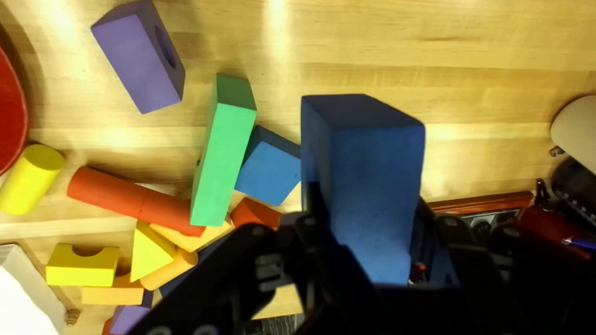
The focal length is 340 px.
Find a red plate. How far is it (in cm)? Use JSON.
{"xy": [13, 105], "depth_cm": 31.8}
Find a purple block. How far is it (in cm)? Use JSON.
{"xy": [129, 31], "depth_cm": 25.4}
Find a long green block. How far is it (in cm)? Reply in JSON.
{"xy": [230, 124], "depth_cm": 31.6}
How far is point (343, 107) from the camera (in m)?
0.161
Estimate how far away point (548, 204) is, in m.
0.581
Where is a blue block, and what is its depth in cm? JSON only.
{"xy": [363, 138], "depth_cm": 12.6}
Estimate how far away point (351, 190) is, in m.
0.132
